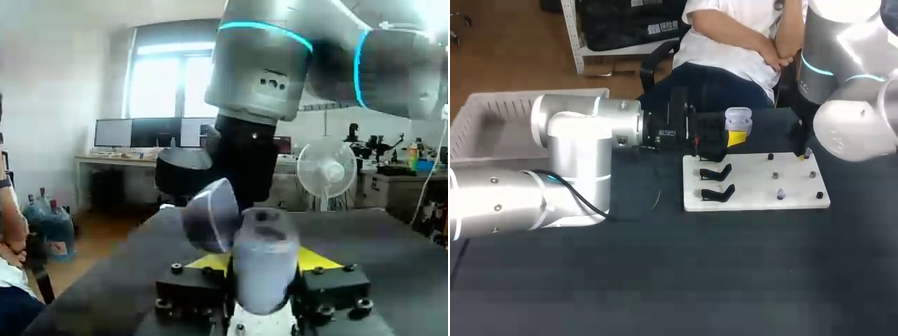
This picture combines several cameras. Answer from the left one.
Looking at this photo, what's the depth of the spot at pixel (x=405, y=147)? Write numbers in words.

seven feet

Answer this for the image: the spot at pixel (x=284, y=7) closer to the camera than the spot at pixel (x=176, y=131)? (Y/N)

Y

The spot at pixel (x=195, y=51) — depth? Write numbers in words.

nine feet

